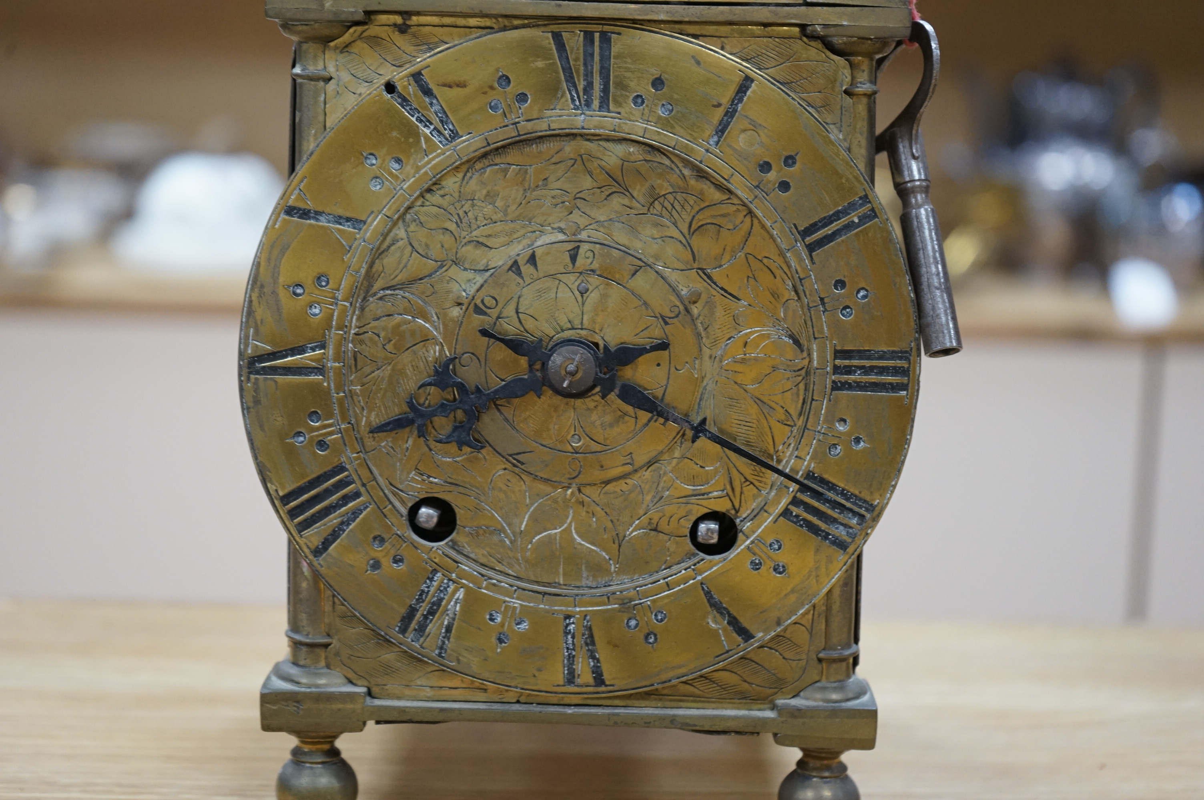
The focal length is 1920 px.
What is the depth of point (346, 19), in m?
0.451
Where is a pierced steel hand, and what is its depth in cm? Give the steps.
Position in the image: (518, 385)
Endpoints: (368, 431), (667, 342)
Size in pixels = sqrt((667 - 368)^2 + (431 - 342)^2) = 312 px
True size: about 7.4 cm
Distance from the camera = focal length * true size / size in pixels = 1920 * 7.4 / 312 = 45.5 cm
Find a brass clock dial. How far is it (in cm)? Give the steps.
Position in the image: (579, 360)
Endpoints: (247, 307), (912, 408)
Size in pixels = sqrt((912 - 247)^2 + (408 - 307)^2) = 673 px
True size: about 16.1 cm
Distance from the camera = focal length * true size / size in pixels = 1920 * 16.1 / 673 = 45.9 cm
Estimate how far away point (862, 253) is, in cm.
45.7
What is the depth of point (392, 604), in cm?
46.5
